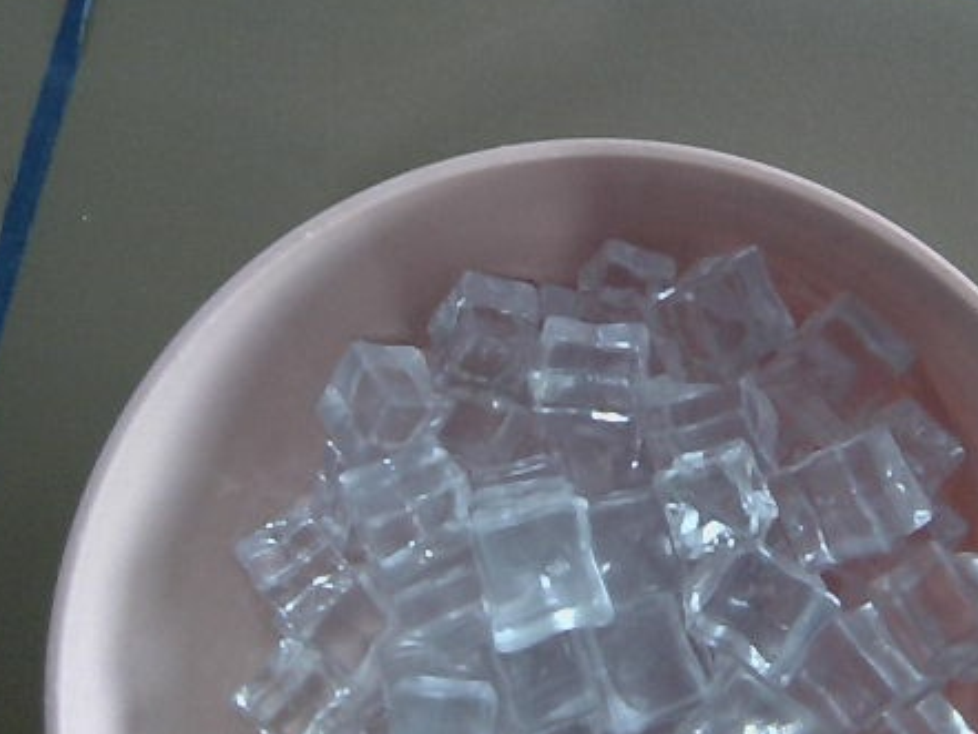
**Quick check: width of the ice at pixel column 712, row 493 in cm?**
approx. 2.3 cm

**How far into the scene is the ice at pixel column 712, row 493, counting from the camera in cm?**
approx. 22.2 cm

